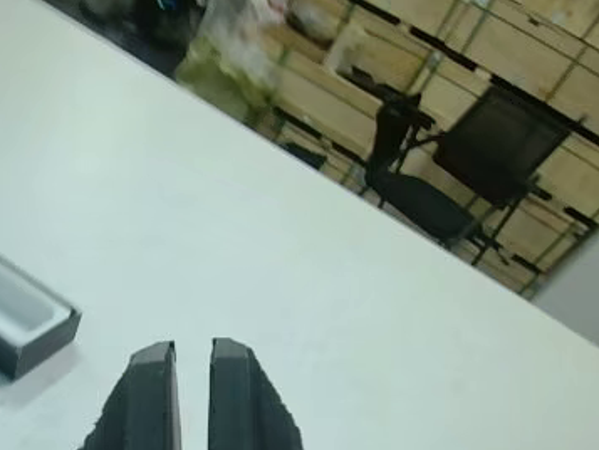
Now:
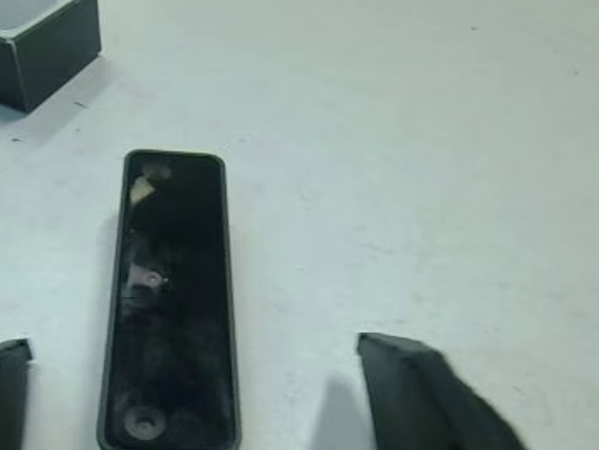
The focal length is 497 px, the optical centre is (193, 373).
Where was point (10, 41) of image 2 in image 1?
[19, 347]
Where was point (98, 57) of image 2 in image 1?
[70, 343]
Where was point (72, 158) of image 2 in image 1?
[38, 425]
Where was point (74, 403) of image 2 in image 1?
out of view
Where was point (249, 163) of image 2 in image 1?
hidden
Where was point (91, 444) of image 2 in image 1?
out of view
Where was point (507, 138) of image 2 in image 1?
out of view
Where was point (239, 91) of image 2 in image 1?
hidden
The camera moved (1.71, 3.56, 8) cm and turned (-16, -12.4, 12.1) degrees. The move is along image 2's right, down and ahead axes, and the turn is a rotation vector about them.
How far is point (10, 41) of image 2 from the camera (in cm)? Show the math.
In image 1: (19, 347)
Lens distortion: small
Corrected for the turn = (19, 347) rotated by (16, 12.4, -12.1) degrees = (112, 234)
Parallax in y = 234 - 41 = 193 px
Pixels from centre = 234 - 373 = -139 px
Depth = (focal length · move down - pixels from centre · move ahead) / parallax = (497 · 3.56 - (-139) · 8) / 193 = (1769.32 - (-1112)) / 193 = 2881.32 / 193 = 14.9 cm
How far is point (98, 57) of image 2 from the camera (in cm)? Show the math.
In image 1: (70, 343)
Lens distortion: small
Corrected for the turn = (70, 343) rotated by (16, 12.4, -12.1) degrees = (158, 218)
Parallax in y = 218 - 57 = 161 px
Pixels from centre = 218 - 373 = -155 px
Depth = (focal length · move down - pixels from centre · move ahead) / parallax = (497 · 3.56 - (-155) · 8) / 161 = (1769.32 - (-1240)) / 161 = 3009.32 / 161 = 18.7 cm
